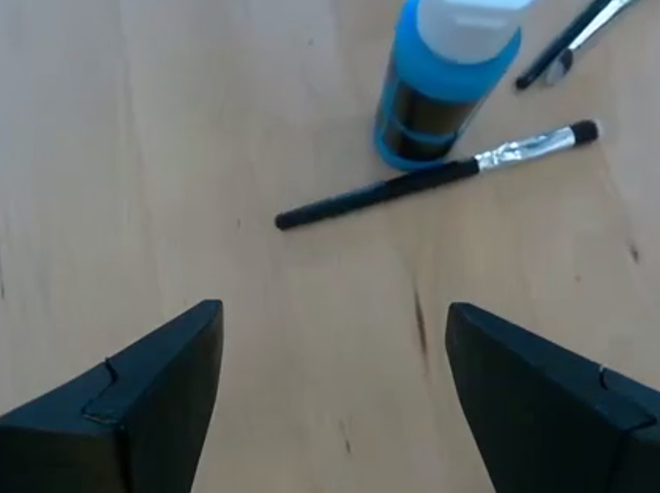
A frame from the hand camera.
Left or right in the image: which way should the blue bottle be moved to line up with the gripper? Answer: left
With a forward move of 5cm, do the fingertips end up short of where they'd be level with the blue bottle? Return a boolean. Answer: false
